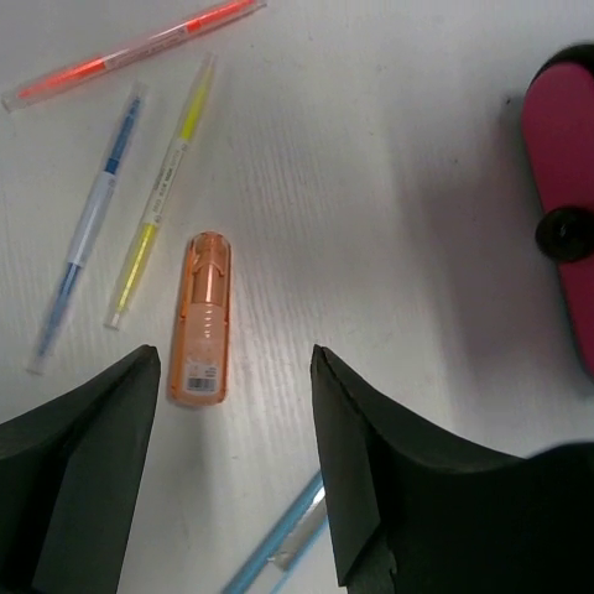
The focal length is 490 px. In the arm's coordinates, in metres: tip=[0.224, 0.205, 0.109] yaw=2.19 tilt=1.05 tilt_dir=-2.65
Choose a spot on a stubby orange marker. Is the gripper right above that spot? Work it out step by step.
Stubby orange marker: pixel (202, 318)
Spot straight below the gripper: (202, 364)
Offset right in the image ~ -0.001 m
Offset up in the image ~ 0.021 m
Image right, in the arm's axes = (cos(yaw), sin(yaw)) = (cos(2.19), sin(2.19)) = (-0.580, 0.814)
Image up, in the arm's axes = (-sin(yaw), cos(yaw)) = (-0.814, -0.580)
Move = offset right * image right + offset up * image up = -0.001 * (-0.580, 0.814) + 0.021 * (-0.814, -0.580) = (-0.017, -0.013) m
New position = tip + move = (0.224, 0.205) + (-0.017, -0.013) = (0.207, 0.192) m
Distance to move = sqrt((-0.017)**2 + (-0.013)**2) = 0.021 m
Lined up (within 0.02 m)? 0.021 >= 0.02, so no
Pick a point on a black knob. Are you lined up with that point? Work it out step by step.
Black knob: pixel (566, 233)
Spot straight below the gripper: (202, 364)
Offset right in the image ~ 0.181 m
Offset up in the image ~ 0.068 m
Image right, in the arm's axes = (cos(yaw), sin(yaw)) = (cos(2.19), sin(2.19)) = (-0.580, 0.814)
Image up, in the arm's axes = (-sin(yaw), cos(yaw)) = (-0.814, -0.580)
Move = offset right * image right + offset up * image up = 0.181 * (-0.580, 0.814) + 0.068 * (-0.814, -0.580) = (-0.160, 0.108) m
New position = tip + move = (0.224, 0.205) + (-0.160, 0.108) = (0.064, 0.313) m
Distance to move = sqrt((-0.160)**2 + 0.108**2) = 0.193 m
Lined up (within 0.02 m)? 0.193 >= 0.02, so no
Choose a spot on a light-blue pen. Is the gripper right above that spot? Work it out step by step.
Light-blue pen: pixel (284, 538)
Spot straight below the gripper: (202, 364)
Offset right in the image ~ 0.044 m
Offset up in the image ~ -0.086 m
Image right, in the arm's axes = (cos(yaw), sin(yaw)) = (cos(2.19), sin(2.19)) = (-0.580, 0.814)
Image up, in the arm's axes = (-sin(yaw), cos(yaw)) = (-0.814, -0.580)
Move = offset right * image right + offset up * image up = 0.044 * (-0.580, 0.814) + (-0.086) * (-0.814, -0.580) = (0.044, 0.086) m
New position = tip + move = (0.224, 0.205) + (0.044, 0.086) = (0.268, 0.291) m
Distance to move = sqrt(0.044**2 + 0.086**2) = 0.097 m
Lined up (within 0.02 m)? 0.097 >= 0.02, so no
